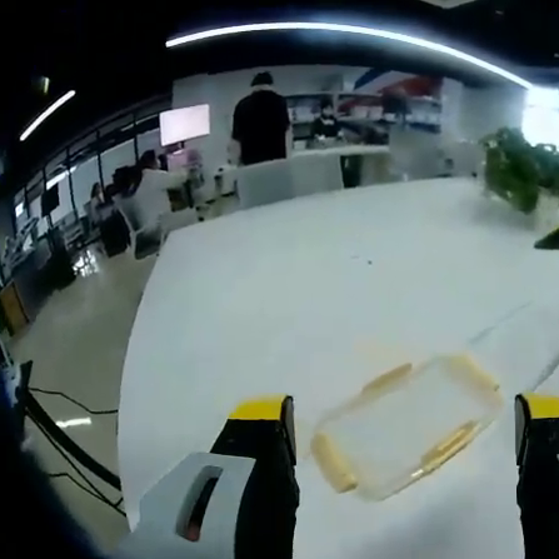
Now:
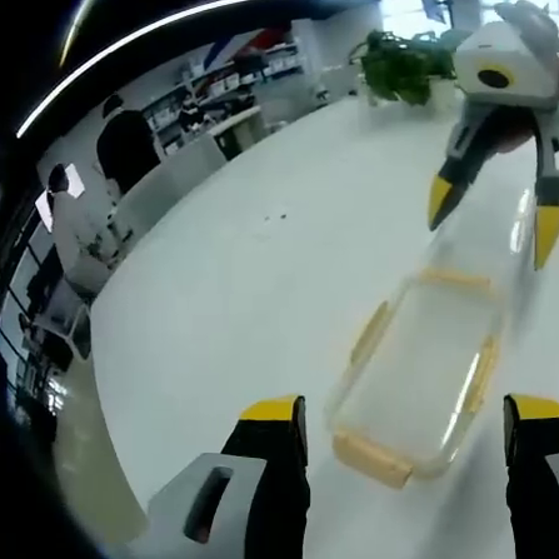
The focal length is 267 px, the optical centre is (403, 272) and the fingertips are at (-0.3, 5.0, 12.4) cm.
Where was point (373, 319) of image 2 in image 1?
[392, 372]
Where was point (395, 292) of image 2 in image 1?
[423, 361]
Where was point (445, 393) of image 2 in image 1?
[413, 445]
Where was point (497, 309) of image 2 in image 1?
[489, 411]
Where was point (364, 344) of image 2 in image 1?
[378, 386]
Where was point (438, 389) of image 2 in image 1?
[409, 440]
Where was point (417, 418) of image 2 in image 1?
[382, 451]
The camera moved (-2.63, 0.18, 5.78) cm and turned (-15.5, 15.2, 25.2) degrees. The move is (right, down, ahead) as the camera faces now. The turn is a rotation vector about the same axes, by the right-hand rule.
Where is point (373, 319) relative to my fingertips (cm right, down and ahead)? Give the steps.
In image 1: (392, 372)
Lens distortion: too large to triangulate
Depth by eye ≈ 21.0 cm
Right of the camera = (x − centre x) × depth / focal length = (373 − 403) × 21.0 / 267 = -2.4 cm
Down from the camera = (y − centre y) × depth / focal length = (319 − 272) × 21.0 / 267 = 3.7 cm
From the fingertips = (right, down, depth) − fingertips = (-2.4, 3.7, 21.0) − (-0.3, 5.0, 12.4) = (-2.1, -1.3, 8.6) cm
If I closed now, would that point be between the fingertips? no
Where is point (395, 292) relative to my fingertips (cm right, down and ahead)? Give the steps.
In image 1: (423, 361)
Lens distortion: too large to triangulate
Depth by eye ≈ 26.7 cm
Right of the camera = (x − centre x) × depth / focal length = (395 − 403) × 26.7 / 267 = -0.8 cm
Down from the camera = (y − centre y) × depth / focal length = (292 − 272) × 26.7 / 267 = 2.0 cm
From the fingertips = (right, down, depth) − fingertips = (-0.8, 2.0, 26.7) − (-0.3, 5.0, 12.4) = (-0.5, -3.0, 14.3) cm
If I closed now, would that point be between the fingertips? no
